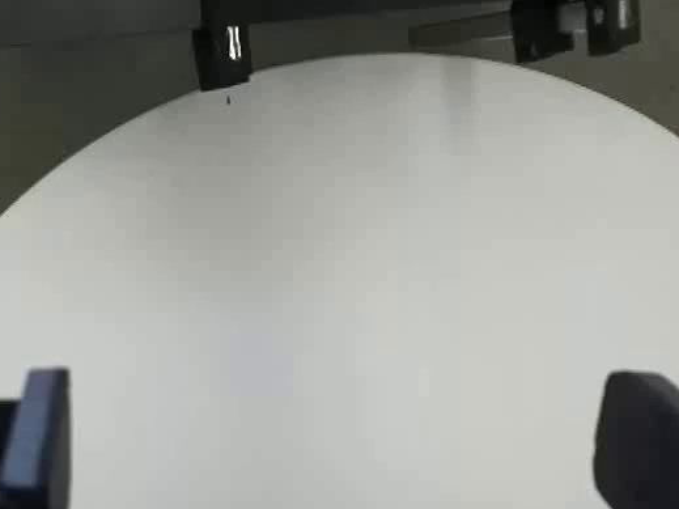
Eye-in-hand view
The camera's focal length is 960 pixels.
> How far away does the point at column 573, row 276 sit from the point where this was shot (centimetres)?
87.6
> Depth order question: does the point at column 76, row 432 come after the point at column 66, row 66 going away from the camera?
no
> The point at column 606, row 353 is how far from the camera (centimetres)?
90.0
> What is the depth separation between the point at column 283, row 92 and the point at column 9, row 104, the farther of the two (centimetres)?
78.7
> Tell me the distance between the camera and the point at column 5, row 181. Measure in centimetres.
162.4
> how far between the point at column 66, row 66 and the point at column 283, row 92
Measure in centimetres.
91.7
